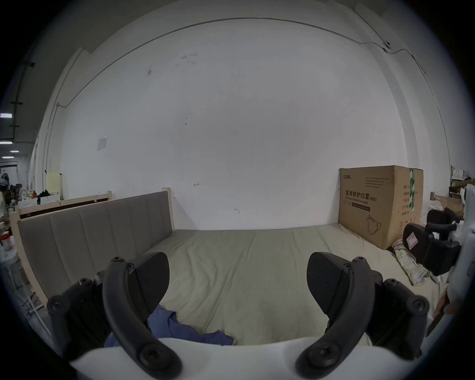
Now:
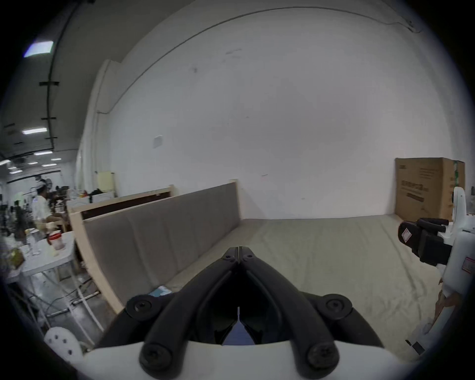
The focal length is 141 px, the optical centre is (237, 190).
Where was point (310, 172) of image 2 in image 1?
[242, 182]
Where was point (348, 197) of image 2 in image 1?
[285, 208]
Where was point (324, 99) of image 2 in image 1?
[265, 108]
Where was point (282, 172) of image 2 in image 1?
[214, 182]
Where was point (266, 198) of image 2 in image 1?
[198, 208]
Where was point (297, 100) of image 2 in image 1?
[236, 108]
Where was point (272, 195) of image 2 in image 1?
[203, 204]
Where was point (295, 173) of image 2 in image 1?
[226, 183]
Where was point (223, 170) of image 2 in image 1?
[157, 178]
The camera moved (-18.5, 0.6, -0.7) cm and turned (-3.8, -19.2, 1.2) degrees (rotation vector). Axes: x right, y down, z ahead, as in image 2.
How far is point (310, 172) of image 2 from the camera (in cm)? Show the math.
Match in image 1: (242, 182)
Lens distortion: too large to triangulate
Depth: about 103.1 cm
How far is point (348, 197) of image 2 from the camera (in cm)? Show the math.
Match in image 1: (285, 208)
Lens distortion: too large to triangulate
Depth: about 91.9 cm
